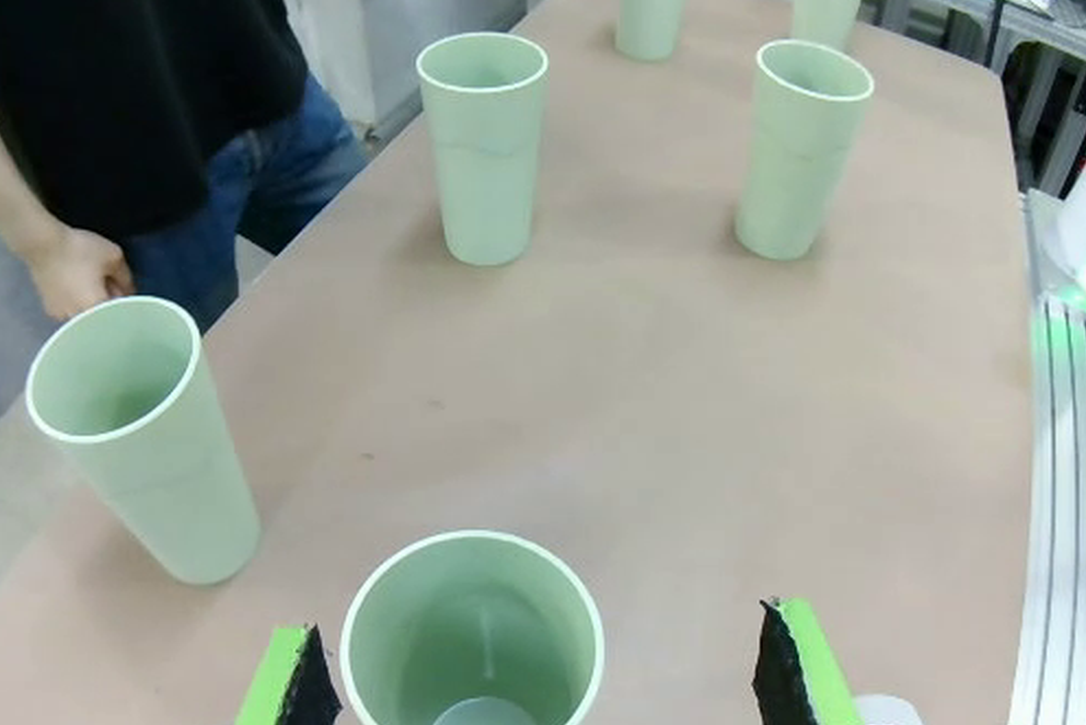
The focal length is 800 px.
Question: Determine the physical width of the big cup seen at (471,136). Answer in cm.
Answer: 7.3

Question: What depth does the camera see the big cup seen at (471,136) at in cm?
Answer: 50.3

